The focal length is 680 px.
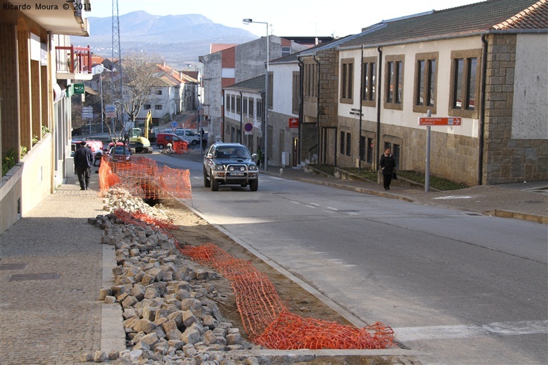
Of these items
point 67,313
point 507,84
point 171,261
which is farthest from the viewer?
point 507,84

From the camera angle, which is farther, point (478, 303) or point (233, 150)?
point (233, 150)

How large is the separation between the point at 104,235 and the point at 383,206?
428 inches

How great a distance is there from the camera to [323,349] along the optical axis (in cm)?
665

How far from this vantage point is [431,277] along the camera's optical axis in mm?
10352

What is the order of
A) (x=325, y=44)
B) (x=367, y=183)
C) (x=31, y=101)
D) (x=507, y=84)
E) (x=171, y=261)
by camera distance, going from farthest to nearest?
(x=325, y=44), (x=367, y=183), (x=507, y=84), (x=31, y=101), (x=171, y=261)

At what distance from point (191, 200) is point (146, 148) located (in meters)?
49.3

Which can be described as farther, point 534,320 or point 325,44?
point 325,44

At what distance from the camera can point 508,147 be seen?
24312mm

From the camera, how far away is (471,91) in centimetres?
2570

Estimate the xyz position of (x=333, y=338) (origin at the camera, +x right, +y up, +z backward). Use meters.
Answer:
(0.61, -1.58, -6.89)

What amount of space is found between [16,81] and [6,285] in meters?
8.77

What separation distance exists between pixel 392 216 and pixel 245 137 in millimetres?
50670

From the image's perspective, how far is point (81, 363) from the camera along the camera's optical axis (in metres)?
5.93

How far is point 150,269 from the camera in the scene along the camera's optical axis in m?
9.32

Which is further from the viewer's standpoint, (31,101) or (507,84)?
(507,84)

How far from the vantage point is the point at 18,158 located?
54.2ft

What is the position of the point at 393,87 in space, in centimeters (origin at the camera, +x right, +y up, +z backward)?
(597, 472, -3394)

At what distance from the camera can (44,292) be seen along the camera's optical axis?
859 cm

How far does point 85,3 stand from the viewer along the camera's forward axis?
18188mm

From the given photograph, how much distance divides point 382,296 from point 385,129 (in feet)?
85.8

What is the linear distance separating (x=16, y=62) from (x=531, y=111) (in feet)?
56.9

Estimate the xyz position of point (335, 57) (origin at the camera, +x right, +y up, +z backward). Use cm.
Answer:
(386, 789, -4275)
